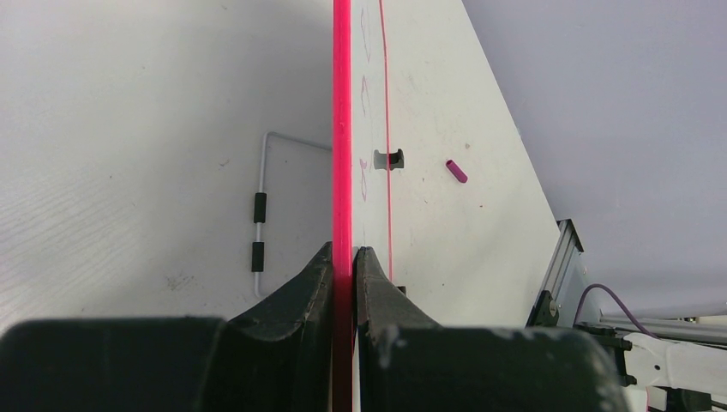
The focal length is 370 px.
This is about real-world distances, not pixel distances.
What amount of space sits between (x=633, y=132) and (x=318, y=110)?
0.58m

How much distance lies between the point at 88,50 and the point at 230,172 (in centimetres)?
12.8

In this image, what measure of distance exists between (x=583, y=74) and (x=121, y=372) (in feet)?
2.50

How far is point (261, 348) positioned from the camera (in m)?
0.04

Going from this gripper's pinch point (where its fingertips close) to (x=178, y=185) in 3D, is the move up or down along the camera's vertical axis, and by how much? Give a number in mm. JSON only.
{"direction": "up", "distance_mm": 36}

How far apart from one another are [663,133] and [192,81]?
0.72 m

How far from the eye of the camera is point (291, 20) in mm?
380

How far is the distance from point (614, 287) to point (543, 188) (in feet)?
0.98

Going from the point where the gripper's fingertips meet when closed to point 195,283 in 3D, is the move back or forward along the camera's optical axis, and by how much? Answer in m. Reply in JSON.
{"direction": "forward", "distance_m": 0.137}

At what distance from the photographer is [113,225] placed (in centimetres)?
25.5

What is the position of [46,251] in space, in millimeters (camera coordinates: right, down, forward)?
(-197, 26, 229)

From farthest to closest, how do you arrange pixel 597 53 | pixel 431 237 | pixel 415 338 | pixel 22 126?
pixel 597 53 > pixel 431 237 > pixel 22 126 > pixel 415 338

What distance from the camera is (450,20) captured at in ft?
1.96

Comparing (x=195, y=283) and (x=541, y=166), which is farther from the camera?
(x=541, y=166)

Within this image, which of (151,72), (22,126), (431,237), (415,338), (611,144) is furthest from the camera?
(611,144)

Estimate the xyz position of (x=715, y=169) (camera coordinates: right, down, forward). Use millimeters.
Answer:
(584, -68, 604)

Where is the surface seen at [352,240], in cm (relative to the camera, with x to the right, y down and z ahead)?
(-0.3, 0.9, 11.7)

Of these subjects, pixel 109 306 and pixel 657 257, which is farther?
pixel 657 257

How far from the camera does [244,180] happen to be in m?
0.32

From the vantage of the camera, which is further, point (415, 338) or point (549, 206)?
point (549, 206)

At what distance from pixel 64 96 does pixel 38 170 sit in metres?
0.05

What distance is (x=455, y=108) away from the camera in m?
0.57

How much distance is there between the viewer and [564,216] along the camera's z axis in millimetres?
809

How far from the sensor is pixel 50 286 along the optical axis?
0.748 feet

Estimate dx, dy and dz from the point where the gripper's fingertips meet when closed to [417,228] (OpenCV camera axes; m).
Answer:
(0.077, 0.006, 0.324)

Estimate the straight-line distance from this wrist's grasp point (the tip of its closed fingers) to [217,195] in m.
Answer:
0.20

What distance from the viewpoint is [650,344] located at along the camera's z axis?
0.50 meters
